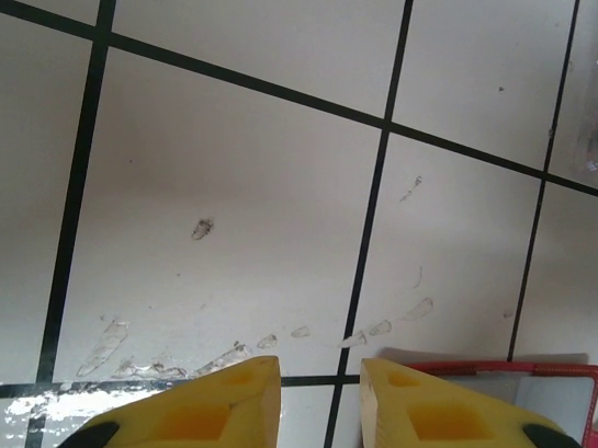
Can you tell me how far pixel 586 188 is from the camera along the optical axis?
0.740 feet

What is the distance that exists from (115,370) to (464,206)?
0.487 feet

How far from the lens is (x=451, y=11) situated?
172 millimetres

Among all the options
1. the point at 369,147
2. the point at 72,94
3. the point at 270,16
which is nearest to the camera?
the point at 72,94

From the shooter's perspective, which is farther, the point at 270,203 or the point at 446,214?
the point at 446,214

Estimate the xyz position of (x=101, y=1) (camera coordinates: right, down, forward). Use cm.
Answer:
(-5.4, -6.1, 11.9)

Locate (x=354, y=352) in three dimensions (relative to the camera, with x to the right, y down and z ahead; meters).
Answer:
(0.022, 0.050, 0.170)

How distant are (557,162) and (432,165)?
84 millimetres

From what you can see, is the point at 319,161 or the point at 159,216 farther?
the point at 319,161

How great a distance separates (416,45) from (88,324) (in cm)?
15.1

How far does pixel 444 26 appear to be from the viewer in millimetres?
172

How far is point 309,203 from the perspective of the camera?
0.505 feet

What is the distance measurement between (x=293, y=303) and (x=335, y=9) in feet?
0.34

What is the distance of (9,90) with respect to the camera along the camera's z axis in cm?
11.3

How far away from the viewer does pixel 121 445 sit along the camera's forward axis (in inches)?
2.33

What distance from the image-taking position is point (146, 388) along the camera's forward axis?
136 mm

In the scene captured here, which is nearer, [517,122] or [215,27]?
[215,27]

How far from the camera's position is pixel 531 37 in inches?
7.66

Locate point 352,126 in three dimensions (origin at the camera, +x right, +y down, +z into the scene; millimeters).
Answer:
(20, -36, 158)

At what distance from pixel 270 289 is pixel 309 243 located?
0.02 meters

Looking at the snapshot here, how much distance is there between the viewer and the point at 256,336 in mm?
150

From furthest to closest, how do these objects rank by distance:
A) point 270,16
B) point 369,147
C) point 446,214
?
point 446,214 > point 369,147 > point 270,16

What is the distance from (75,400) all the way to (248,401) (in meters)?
0.08
